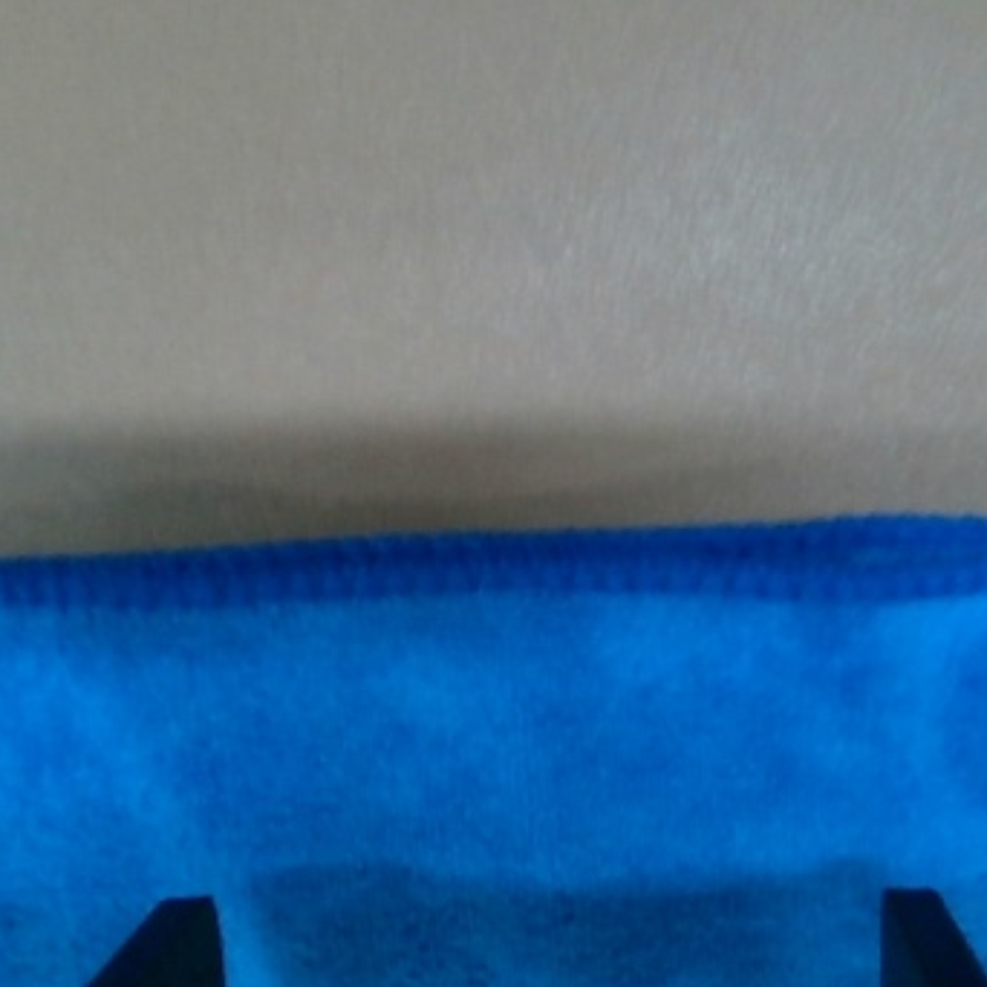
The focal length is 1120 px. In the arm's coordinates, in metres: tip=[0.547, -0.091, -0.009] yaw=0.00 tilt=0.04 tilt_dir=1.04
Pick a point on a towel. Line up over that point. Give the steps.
Towel: at (546, 815)
Where the gripper would land: (554, 916)
Error right in the image ≈ 0.000 m
Error up in the image ≈ 0.017 m
Image right, in the arm's axes = (cos(yaw), sin(yaw)) = (cos(0.00), sin(0.00)) = (1.000, 0.000)
Image up, in the arm's axes = (-sin(yaw), cos(yaw)) = (0.000, 1.000)
Move = error right × image right + error up × image up = 0.000 × (1.000, 0.000) + 0.017 × (0.000, 1.000) = (0.000, 0.017) m
Goal = tip + move = (0.547, -0.091) + (0.000, 0.017) = (0.547, -0.074) m
Length of the move = √(0.000² + 0.017²) = 0.017 m
Lined up already (within 0.02 m)? 0.017 < 0.02, so yes
